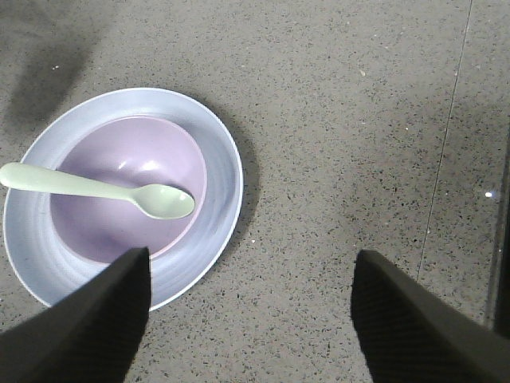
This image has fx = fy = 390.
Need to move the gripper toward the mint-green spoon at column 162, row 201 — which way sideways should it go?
left

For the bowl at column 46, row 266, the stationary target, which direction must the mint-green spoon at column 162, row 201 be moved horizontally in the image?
left

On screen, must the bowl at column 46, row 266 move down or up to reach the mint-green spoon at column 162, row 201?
up

